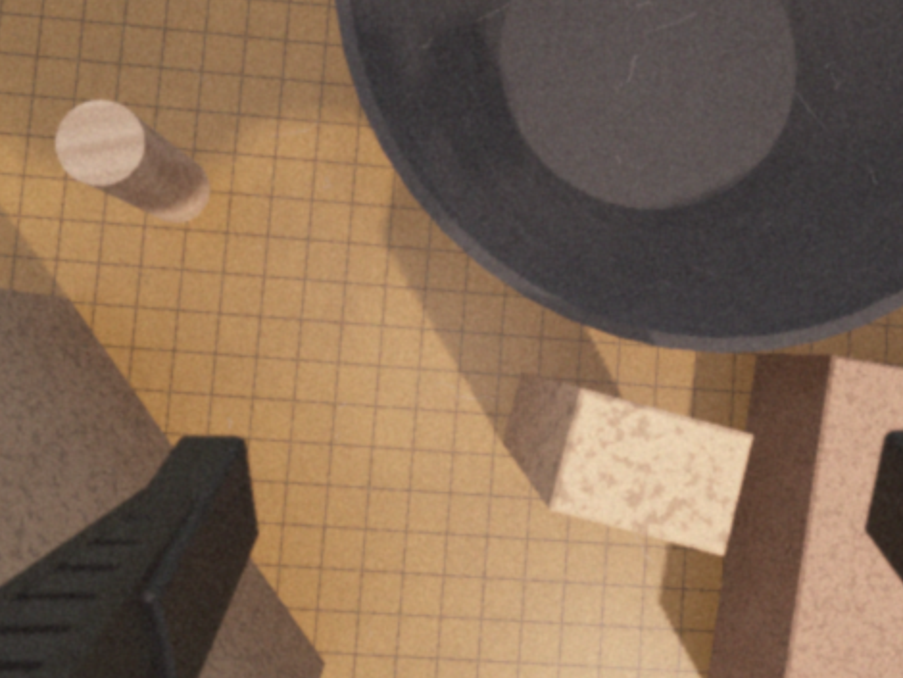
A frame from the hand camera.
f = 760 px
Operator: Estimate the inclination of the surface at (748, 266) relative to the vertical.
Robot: roughly 37 degrees
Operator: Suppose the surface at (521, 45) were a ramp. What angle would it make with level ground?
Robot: roughly 0 degrees
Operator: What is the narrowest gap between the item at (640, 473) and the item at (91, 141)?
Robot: roughly 10.7 centimetres
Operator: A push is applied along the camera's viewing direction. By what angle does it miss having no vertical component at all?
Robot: roughly 88 degrees
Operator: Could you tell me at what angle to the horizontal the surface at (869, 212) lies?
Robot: roughly 54 degrees
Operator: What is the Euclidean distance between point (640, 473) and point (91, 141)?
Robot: roughly 14.2 centimetres
